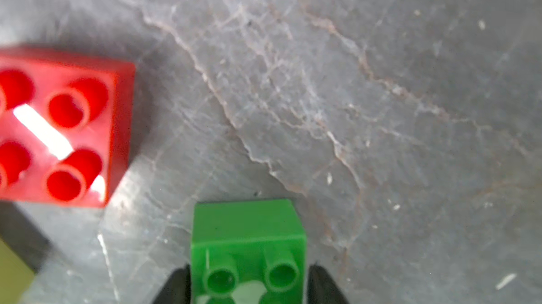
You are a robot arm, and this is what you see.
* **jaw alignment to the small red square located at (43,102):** 4.3 cm left / 6.1 cm up
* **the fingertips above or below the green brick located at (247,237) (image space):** below
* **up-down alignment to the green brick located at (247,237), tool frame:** 2.1 cm up
